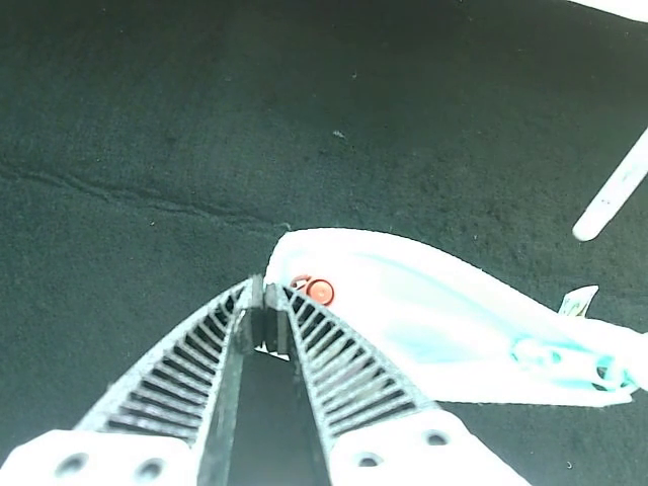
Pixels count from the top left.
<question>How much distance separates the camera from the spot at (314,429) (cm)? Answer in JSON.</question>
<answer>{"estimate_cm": 8.8}</answer>
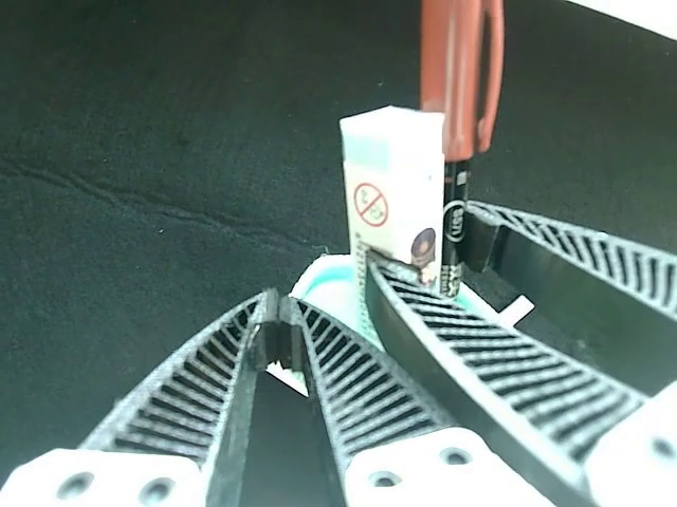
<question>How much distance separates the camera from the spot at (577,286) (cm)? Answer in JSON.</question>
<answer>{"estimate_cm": 11.1}</answer>
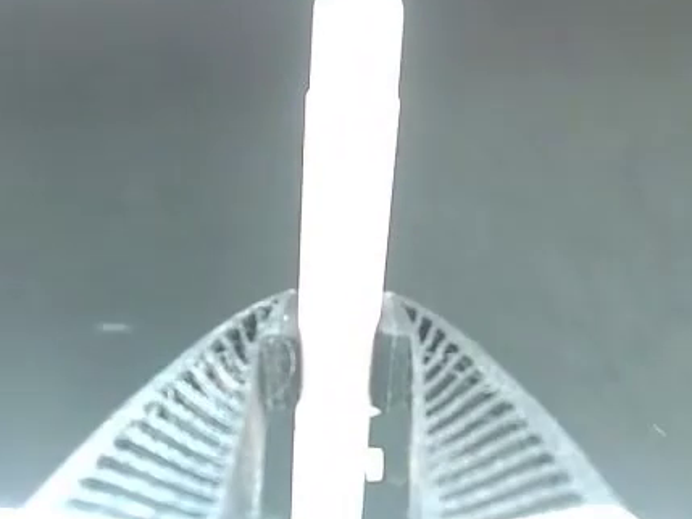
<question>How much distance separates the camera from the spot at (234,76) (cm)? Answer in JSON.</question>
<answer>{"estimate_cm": 39.1}</answer>
